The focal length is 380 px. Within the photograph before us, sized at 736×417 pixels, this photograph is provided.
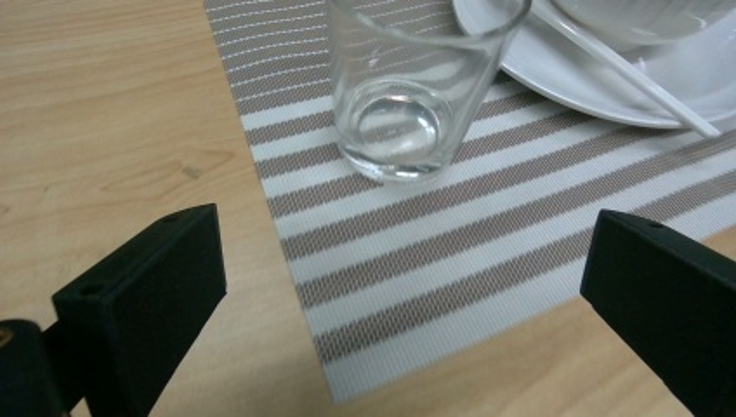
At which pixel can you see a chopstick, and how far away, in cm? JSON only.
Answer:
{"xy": [625, 73], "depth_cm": 20.9}

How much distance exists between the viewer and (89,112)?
0.199 m

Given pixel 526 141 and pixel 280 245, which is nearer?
pixel 280 245

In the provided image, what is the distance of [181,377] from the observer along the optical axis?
0.139 meters

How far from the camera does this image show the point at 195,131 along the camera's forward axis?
197 mm

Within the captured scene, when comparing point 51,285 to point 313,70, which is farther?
point 313,70

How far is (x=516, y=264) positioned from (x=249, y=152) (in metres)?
0.141

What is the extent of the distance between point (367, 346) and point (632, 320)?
0.309 feet

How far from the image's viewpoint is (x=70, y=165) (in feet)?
0.597

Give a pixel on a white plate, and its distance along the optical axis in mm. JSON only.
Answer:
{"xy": [556, 82], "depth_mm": 221}

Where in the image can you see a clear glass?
(408, 82)

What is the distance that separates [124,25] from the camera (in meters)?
0.235

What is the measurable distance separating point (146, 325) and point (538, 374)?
0.462 feet

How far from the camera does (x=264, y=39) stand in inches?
9.29

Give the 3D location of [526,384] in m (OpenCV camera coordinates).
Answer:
(0.061, 0.068, 0.145)

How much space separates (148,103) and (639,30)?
274 millimetres

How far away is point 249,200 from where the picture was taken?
178mm

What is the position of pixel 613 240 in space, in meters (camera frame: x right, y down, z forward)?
(0.055, 0.007, 0.084)

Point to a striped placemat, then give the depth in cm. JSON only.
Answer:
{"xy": [452, 252], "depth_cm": 17.1}

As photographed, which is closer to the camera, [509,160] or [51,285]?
[51,285]

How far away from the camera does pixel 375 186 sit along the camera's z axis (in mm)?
186
